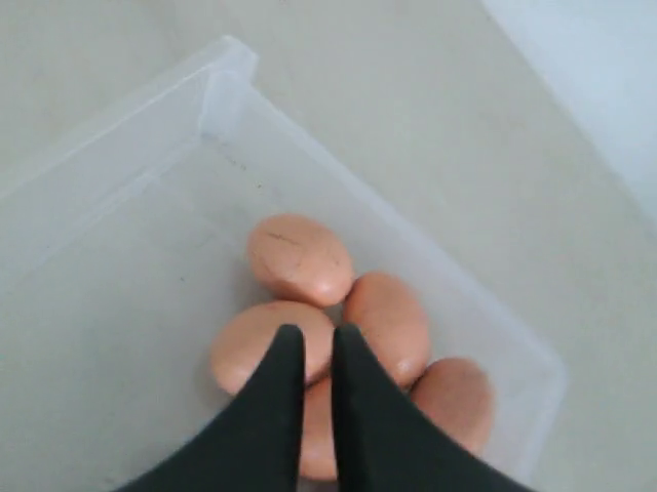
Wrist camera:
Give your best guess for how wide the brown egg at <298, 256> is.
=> The brown egg at <298, 256> is roughly 5.4 centimetres across.
